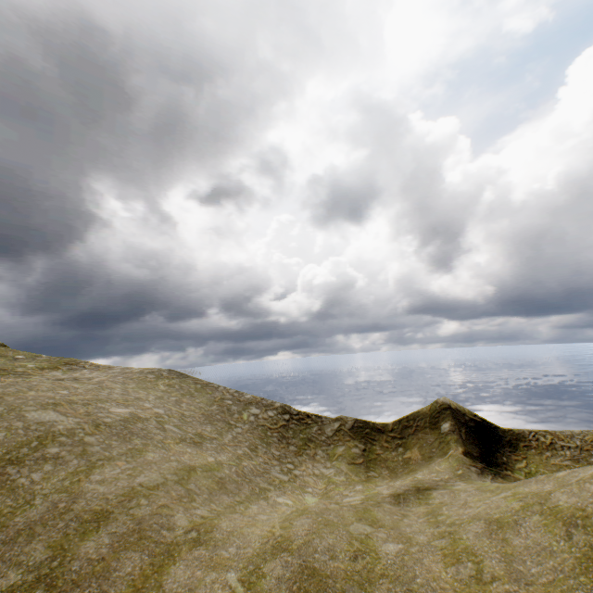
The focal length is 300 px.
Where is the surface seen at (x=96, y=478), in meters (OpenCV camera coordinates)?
(-8.66, 7.90, 12.86)

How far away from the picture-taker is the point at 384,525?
472 inches

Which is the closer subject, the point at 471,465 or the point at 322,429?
the point at 471,465

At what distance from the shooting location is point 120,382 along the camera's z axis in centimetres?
2845

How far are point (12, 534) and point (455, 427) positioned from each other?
92.5ft

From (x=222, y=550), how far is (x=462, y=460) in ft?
63.8

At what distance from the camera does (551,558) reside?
8.07m

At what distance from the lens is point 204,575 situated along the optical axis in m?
8.82

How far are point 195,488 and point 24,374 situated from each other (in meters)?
29.5

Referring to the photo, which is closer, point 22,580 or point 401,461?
point 22,580

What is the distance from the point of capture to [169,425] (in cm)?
2158

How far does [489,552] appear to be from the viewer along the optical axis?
9.15 m

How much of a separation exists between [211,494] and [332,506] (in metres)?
5.85

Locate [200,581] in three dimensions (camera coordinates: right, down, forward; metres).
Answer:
(-2.79, 8.30, 8.64)

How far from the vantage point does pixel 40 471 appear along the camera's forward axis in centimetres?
1273

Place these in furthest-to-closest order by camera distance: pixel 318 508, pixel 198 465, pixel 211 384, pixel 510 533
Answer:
1. pixel 211 384
2. pixel 198 465
3. pixel 318 508
4. pixel 510 533

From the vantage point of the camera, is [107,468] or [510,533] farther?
[107,468]

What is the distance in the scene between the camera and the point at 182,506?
12.4 m

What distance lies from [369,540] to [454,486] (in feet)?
29.2

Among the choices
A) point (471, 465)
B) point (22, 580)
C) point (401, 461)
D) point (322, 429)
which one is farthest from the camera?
point (322, 429)

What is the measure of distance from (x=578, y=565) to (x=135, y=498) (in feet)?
47.4

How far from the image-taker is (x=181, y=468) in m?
15.8

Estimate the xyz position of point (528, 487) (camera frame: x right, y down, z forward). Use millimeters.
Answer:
(9651, 7955, 12328)
